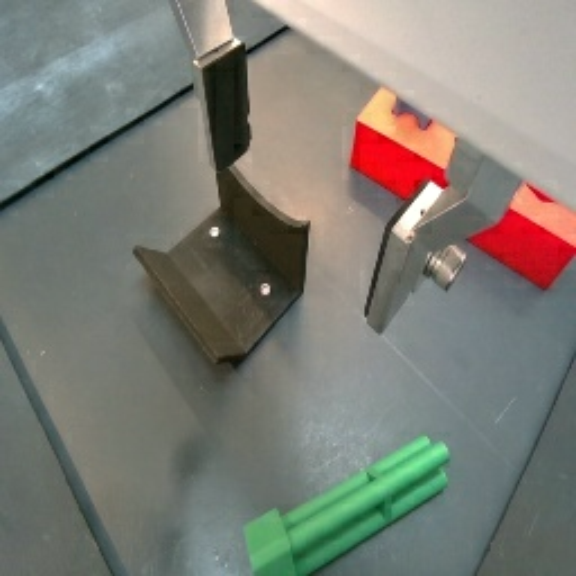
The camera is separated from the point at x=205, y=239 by 36.3 centimetres.
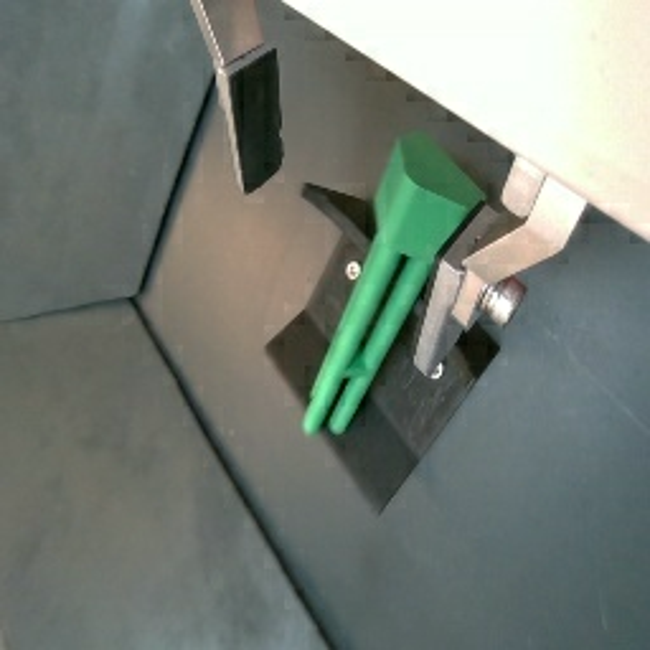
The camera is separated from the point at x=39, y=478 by 37.0 centimetres.
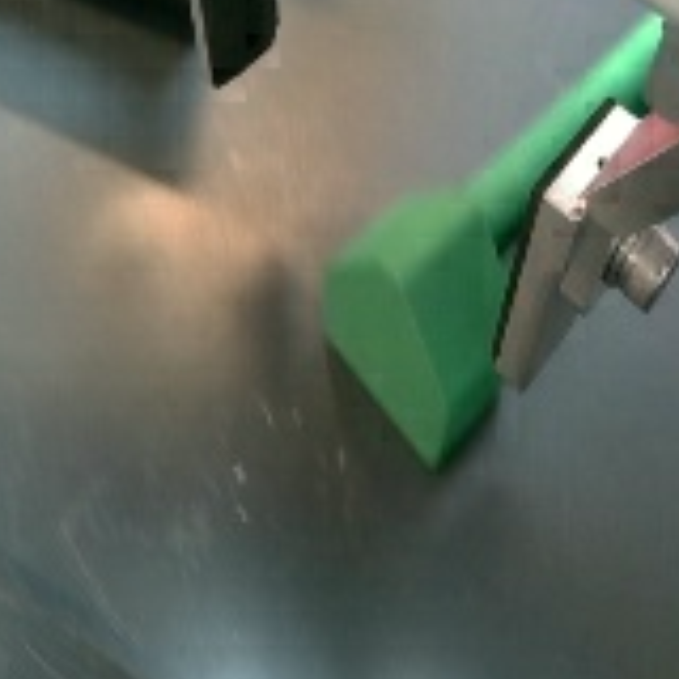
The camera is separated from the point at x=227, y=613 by 14.4 centimetres.
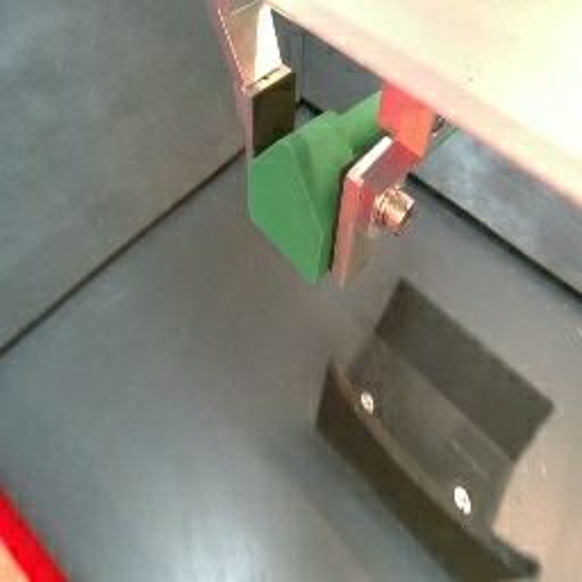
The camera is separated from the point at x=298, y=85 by 42.6 centimetres.
